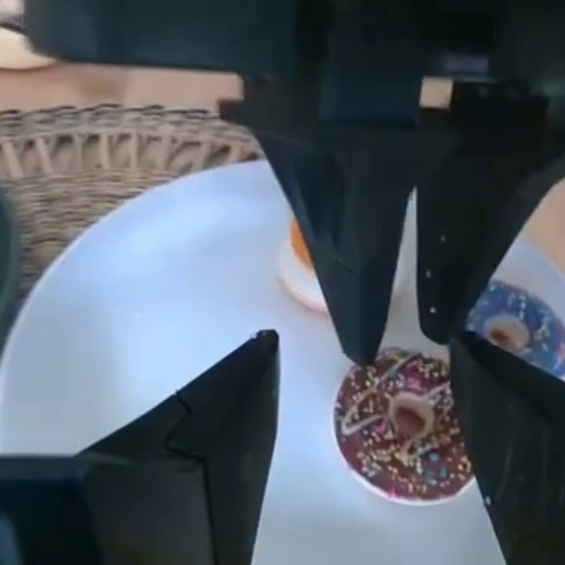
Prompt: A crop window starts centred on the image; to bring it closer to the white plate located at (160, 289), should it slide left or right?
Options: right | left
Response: left

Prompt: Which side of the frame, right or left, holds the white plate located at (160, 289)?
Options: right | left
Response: left

